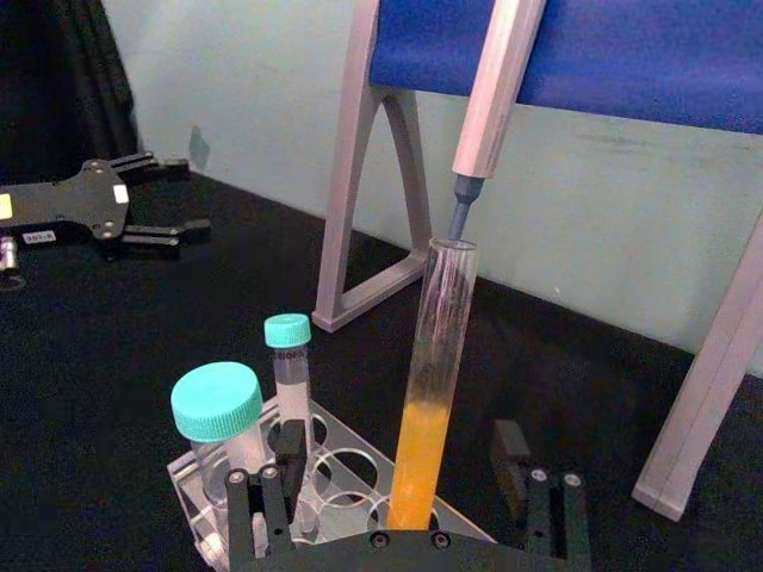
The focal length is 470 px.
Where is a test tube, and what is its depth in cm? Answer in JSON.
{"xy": [451, 259], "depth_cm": 15.8}
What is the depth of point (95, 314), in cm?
44.6
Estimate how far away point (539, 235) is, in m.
0.447
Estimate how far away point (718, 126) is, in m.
0.223
